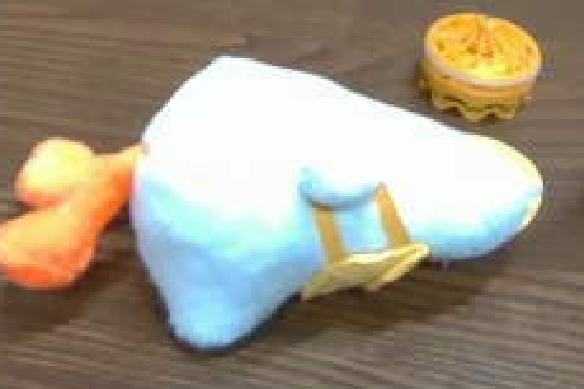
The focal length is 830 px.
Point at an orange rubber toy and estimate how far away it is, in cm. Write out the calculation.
Location: (74, 181)
Edge pixels: (30, 286), (89, 151)
Span in pixels = √((89 - 30)² + (286 - 151)²) = 147 px
Physical span ≈ 4.6 cm
Distance = focal length × physical span / span in pixels = 830 × 4.6 / 147 = 26.0 cm
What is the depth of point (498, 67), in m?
0.35
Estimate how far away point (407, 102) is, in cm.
36.6
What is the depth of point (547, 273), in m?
0.30
